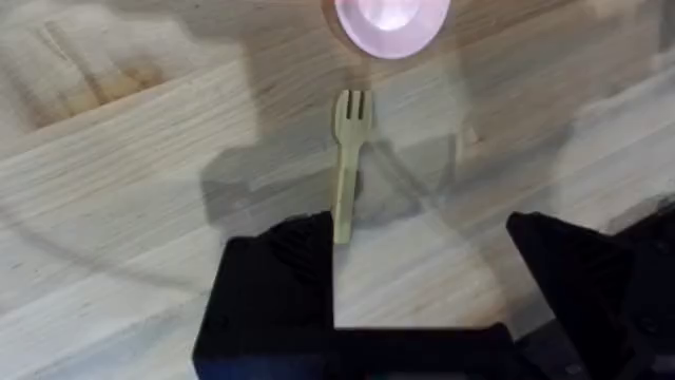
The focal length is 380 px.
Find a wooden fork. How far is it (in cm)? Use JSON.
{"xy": [347, 163], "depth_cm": 27.5}
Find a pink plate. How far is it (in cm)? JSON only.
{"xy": [390, 22], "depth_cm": 24.8}
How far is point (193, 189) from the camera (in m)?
0.247
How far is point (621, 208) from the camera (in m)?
0.395
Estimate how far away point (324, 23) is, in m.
0.240
